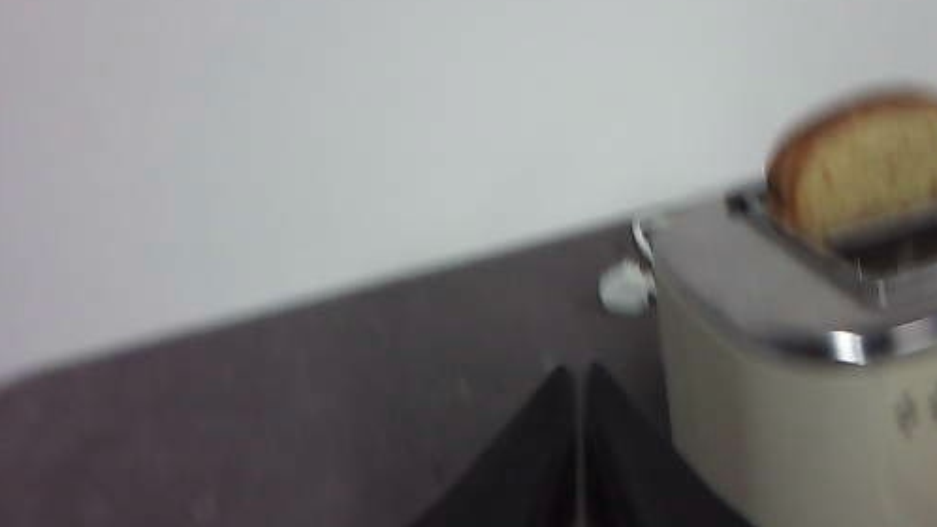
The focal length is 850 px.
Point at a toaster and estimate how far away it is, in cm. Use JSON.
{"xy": [924, 398], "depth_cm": 30.9}
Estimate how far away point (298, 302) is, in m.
0.770
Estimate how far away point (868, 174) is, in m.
0.398
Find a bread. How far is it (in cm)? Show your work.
Position in the image: (887, 153)
Edges: (846, 103), (885, 215)
Apparent size = √((885 - 846)² + (215 - 103)²) = 119 px
Real size ≈ 5.8 cm
Distance = focal length × real size / apparent size = 850 × 5.8 / 119 = 41.4 cm
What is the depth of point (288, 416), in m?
0.619
